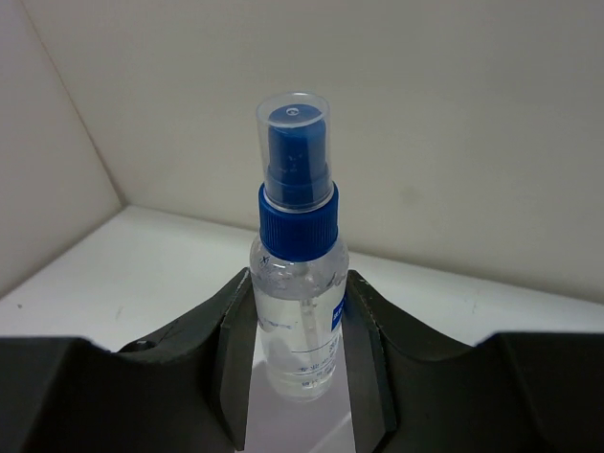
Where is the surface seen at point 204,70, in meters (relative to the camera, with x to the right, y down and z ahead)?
(-0.107, -0.170, 0.408)

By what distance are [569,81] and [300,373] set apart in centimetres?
28.1

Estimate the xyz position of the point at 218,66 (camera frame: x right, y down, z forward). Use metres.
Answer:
(-0.088, -0.170, 0.397)

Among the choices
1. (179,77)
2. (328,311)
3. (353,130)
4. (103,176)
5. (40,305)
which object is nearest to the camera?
(328,311)

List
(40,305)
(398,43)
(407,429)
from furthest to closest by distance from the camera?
(40,305)
(398,43)
(407,429)

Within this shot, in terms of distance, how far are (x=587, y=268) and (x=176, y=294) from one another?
0.440 m

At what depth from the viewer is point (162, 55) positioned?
1.379 feet

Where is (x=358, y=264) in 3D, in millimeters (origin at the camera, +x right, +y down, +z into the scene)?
(68, 46, 460)

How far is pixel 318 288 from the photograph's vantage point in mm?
119

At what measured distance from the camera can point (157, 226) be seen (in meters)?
0.595

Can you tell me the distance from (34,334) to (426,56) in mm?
515

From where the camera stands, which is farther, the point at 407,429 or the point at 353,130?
the point at 353,130

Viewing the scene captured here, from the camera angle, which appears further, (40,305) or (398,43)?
(40,305)

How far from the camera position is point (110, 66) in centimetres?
46.8

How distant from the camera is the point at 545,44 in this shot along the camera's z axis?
263mm

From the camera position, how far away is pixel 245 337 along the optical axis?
110 millimetres

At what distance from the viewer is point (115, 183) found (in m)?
0.637

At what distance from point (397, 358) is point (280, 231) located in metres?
0.054

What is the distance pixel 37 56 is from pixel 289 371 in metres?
0.567

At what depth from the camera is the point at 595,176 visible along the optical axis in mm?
302

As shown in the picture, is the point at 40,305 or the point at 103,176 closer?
the point at 40,305

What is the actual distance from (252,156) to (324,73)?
148 millimetres

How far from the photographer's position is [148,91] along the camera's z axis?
466 millimetres
